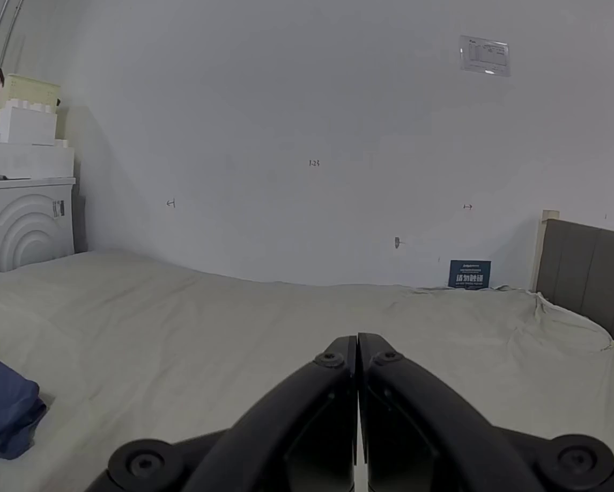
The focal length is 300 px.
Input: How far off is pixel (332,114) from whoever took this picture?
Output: about 42.8in
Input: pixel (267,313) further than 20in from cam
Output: yes
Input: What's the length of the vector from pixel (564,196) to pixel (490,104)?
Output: about 20.5in
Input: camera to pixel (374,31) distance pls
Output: about 38.8in
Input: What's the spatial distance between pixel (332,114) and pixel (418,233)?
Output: about 22.4in
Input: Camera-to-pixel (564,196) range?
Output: about 37.6in
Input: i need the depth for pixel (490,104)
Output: about 37.5in
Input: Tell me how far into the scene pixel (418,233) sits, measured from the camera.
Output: about 43.8in
